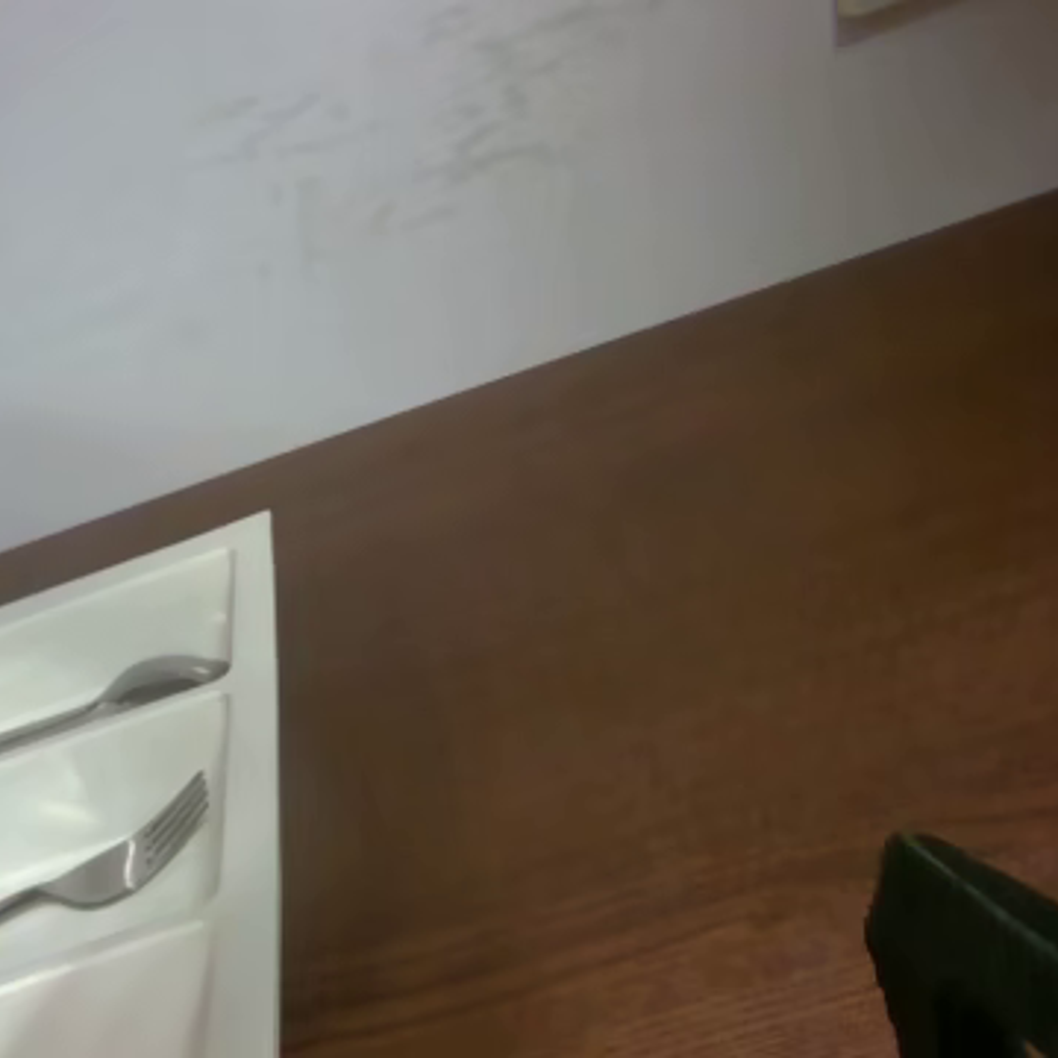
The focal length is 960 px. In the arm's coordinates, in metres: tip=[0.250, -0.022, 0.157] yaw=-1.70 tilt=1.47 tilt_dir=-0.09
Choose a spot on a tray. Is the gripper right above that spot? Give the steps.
Tray: at (245, 736)
Where the gripper would land: below the picture
Gap right in the picture ≈ -0.104 m
Gap up in the picture ≈ 0.186 m
Picture right, in the arm's axes = (cos(yaw), sin(yaw)) = (cos(-1.70), sin(-1.70)) = (-0.129, -0.992)
Picture up, in the arm's axes = (-sin(yaw), cos(yaw)) = (0.992, -0.129)
Move = gap right × picture right + gap up × picture up = -0.104 × (-0.129, -0.992) + 0.186 × (0.992, -0.129) = (0.198, 0.079) m
Goal = tip + move = (0.250, -0.022) + (0.198, 0.079) = (0.448, 0.057) m
Length of the move = √(0.198² + 0.079²) = 0.213 m
Lined up (within 0.02 m)? 0.213 ≥ 0.02, so no
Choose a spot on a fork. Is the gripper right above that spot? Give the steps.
Fork: at (110, 862)
Where the gripper would land: below the picture
Gap right in the picture ≈ -0.170 m
Gap up in the picture ≈ 0.173 m
Picture right, in the arm's axes = (cos(yaw), sin(yaw)) = (cos(-1.70), sin(-1.70)) = (-0.129, -0.992)
Picture up, in the arm's axes = (-sin(yaw), cos(yaw)) = (0.992, -0.129)
Move = gap right × picture right + gap up × picture up = -0.170 × (-0.129, -0.992) + 0.173 × (0.992, -0.129) = (0.194, 0.146) m
Goal = tip + move = (0.250, -0.022) + (0.194, 0.146) = (0.444, 0.124) m
Length of the move = √(0.194² + 0.146²) = 0.243 m
Lined up (within 0.02 m)? 0.243 ≥ 0.02, so no
